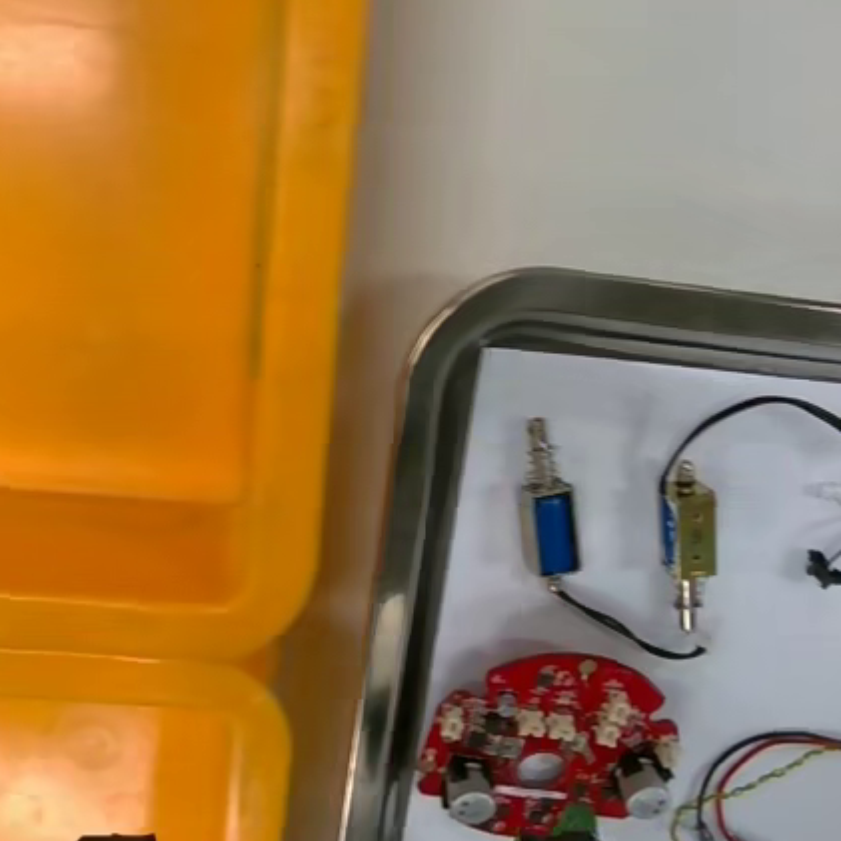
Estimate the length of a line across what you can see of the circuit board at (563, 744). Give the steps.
Actual size ≈ 8.9 cm
Edges: (426, 744), (676, 744)
Size in the image = 676 - 426 = 250 px
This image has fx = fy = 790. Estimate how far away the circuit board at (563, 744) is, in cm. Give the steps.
Distance from the camera = focal length × actual size / size in the image = 790 × 8.9 / 250 = 28.1 cm
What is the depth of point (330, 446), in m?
0.25
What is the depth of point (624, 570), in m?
0.27
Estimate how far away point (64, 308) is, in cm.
23.5
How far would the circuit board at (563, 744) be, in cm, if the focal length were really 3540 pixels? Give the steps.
Distance from the camera = focal length × actual size / size in the image = 3540 × 8.9 / 250 = 126.0 cm
